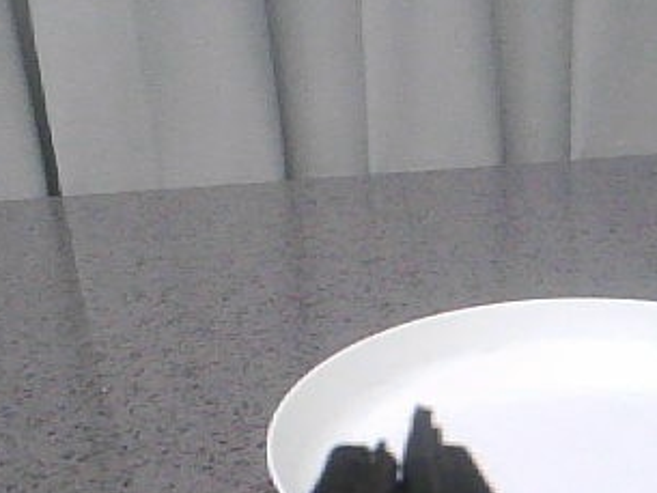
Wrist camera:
What's the camera's distance to point (263,466)? 34 cm
Point (520,138) is how far from the camera? 71 cm
Give me the direct distance from point (270,401) to point (593,324). 13 cm
Is point (270,401) in front of point (328,119), as seen from the camera? yep
What's the range from the camera to point (496,326)? 40 cm
What's the depth of point (541,395) in this frame? 37 cm
is point (593,324) further away than 90 cm from cam nope
